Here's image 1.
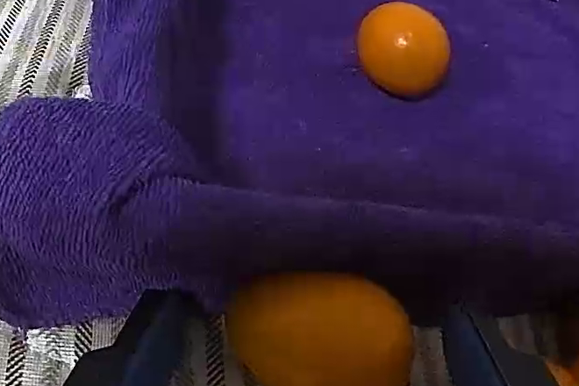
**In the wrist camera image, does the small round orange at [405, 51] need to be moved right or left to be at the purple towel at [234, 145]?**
left

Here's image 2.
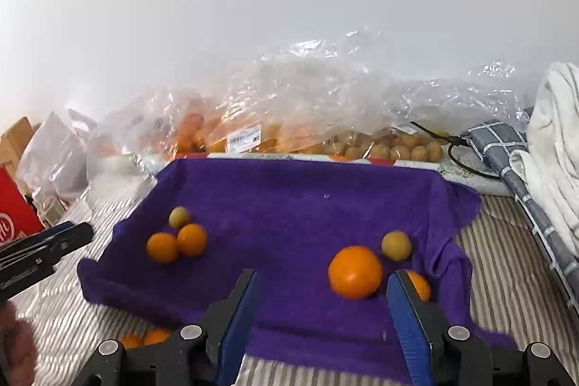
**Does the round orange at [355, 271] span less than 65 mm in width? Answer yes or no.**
yes

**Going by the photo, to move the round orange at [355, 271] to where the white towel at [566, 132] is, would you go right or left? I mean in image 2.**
right

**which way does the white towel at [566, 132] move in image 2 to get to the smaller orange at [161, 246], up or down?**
down

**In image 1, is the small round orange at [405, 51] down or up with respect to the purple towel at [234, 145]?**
up

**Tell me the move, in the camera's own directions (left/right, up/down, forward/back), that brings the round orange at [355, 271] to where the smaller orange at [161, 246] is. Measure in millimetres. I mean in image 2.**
left 182, up 8, forward 41

